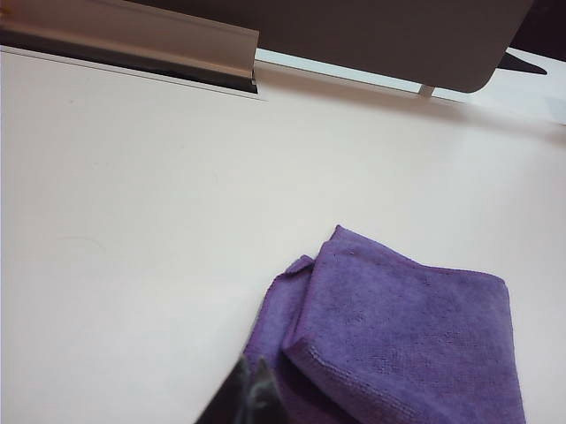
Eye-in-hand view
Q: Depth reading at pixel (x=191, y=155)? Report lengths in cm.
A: Roughly 37.9 cm
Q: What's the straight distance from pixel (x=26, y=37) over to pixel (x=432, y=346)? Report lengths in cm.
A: Roughly 57.8 cm
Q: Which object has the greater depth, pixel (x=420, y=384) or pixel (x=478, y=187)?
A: Pixel (x=478, y=187)
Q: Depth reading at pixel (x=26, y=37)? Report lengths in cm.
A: Roughly 50.4 cm
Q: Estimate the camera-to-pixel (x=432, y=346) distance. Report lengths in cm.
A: Roughly 24.4 cm
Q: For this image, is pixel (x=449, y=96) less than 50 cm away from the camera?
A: Nope
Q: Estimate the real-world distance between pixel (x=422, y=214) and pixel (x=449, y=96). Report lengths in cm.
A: Roughly 44.7 cm
